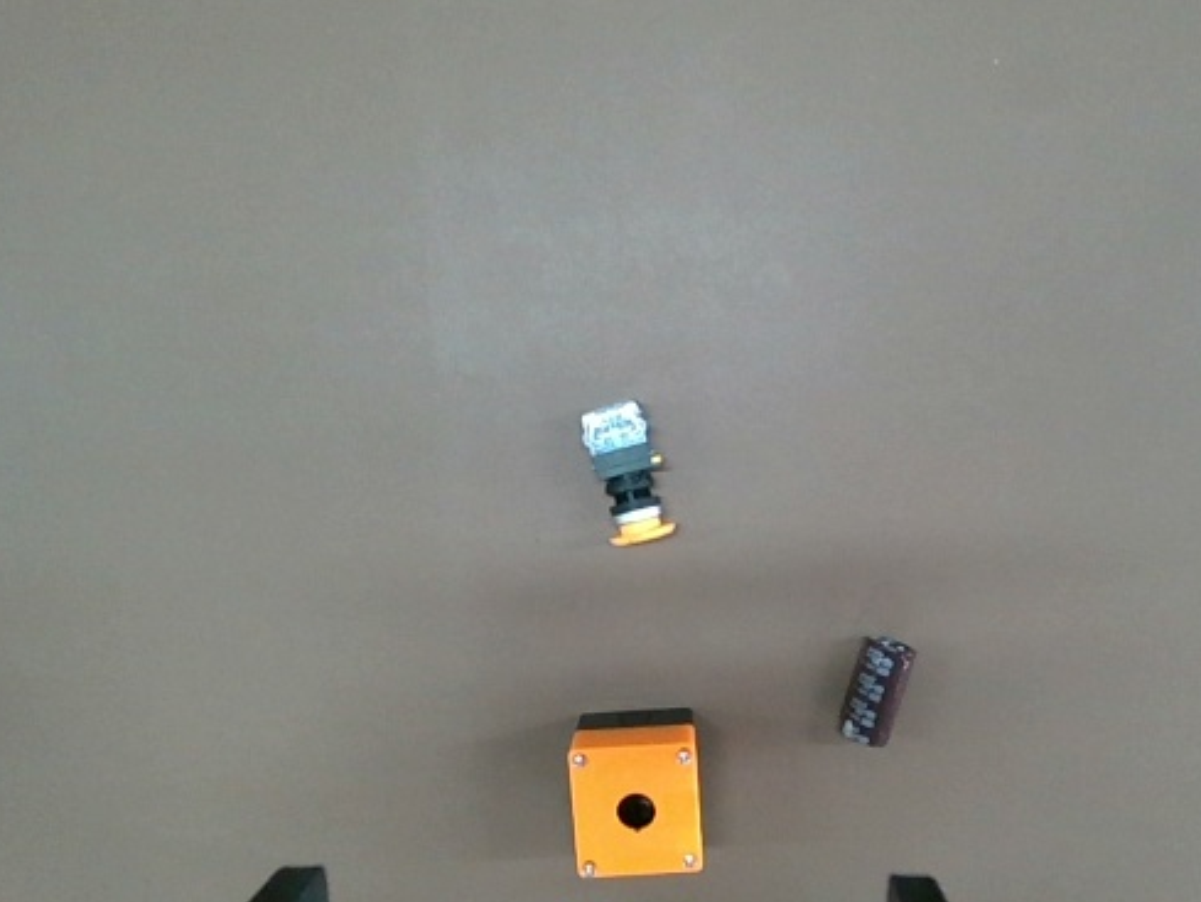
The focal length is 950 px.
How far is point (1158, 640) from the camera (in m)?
0.586
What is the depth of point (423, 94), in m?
0.528
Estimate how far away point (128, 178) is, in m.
0.534
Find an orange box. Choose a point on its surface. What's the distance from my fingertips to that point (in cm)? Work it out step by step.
Where the fingertips would meet: pixel (616, 898), depth ≈ 16.4 cm
Orange box: pixel (632, 758), depth ≈ 53.4 cm
Forward = object depth − fingertip depth = 53.4 − 16.4 = 37.0 cm
Right of the fingertips ≈ -1.5 cm
Down from the fingertips ≈ 5.6 cm
Straight-line distance = √(forward² + right² + down²) = √(37.0² + (-1.5)² + 5.6²) = 37.5 cm
